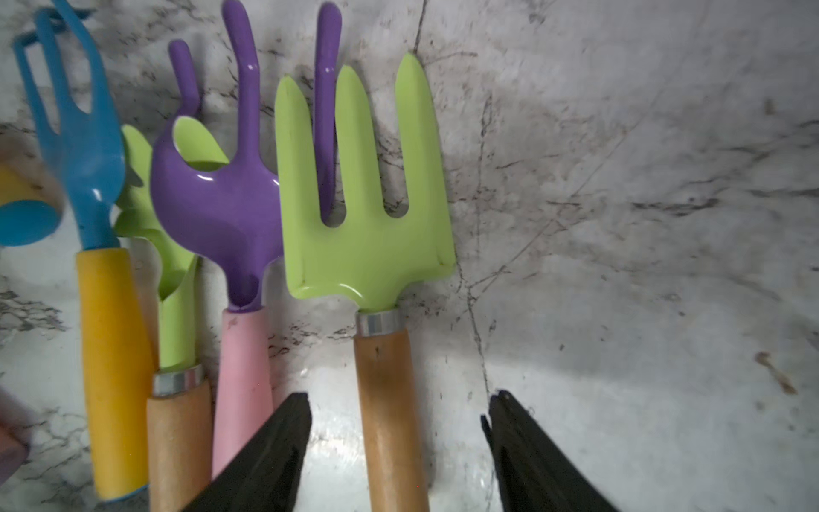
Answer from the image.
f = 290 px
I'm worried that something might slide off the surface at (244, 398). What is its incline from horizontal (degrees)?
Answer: 23
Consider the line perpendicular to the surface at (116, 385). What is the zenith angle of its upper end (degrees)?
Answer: 36
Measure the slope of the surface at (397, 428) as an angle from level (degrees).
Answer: 14
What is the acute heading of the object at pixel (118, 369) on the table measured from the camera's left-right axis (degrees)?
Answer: 83
